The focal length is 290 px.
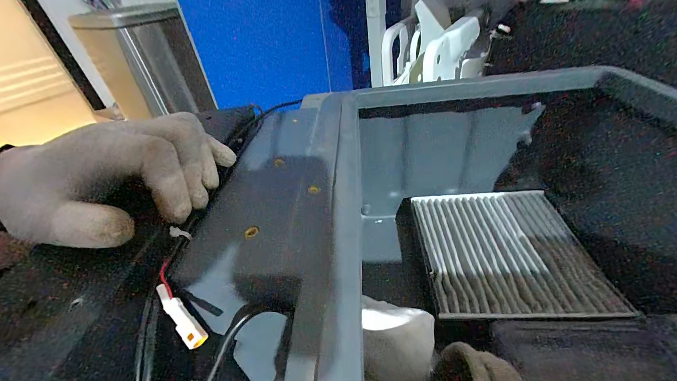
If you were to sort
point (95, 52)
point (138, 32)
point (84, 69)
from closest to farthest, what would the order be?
1. point (138, 32)
2. point (95, 52)
3. point (84, 69)

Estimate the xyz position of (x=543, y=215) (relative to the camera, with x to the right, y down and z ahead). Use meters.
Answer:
(0.260, 0.032, 0.367)

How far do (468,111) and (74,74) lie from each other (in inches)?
87.21

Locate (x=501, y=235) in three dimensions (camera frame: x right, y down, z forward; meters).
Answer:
(0.201, 0.055, 0.356)

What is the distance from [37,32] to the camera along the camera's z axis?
1.470 metres

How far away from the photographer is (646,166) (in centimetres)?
31.0

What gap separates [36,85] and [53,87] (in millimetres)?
69

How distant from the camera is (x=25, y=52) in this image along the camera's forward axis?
1.470 meters

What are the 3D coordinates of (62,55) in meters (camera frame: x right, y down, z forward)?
(-1.561, -0.763, 1.638)

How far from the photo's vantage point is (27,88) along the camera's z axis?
158.2 cm

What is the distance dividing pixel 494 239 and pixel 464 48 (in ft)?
1.805

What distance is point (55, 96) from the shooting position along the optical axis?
5.453ft

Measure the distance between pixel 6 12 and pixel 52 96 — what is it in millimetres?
425

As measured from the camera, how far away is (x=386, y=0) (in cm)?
66.3

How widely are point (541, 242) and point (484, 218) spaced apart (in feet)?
0.216

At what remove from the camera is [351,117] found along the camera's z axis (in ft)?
1.083

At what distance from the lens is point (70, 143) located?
157 millimetres

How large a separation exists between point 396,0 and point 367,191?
485 mm

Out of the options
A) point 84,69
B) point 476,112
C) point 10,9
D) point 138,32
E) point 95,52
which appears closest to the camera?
point 476,112

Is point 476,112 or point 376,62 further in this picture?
point 376,62

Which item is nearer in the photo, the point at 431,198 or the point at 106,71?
the point at 431,198

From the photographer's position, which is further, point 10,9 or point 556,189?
point 10,9

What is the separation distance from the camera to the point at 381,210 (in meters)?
0.456
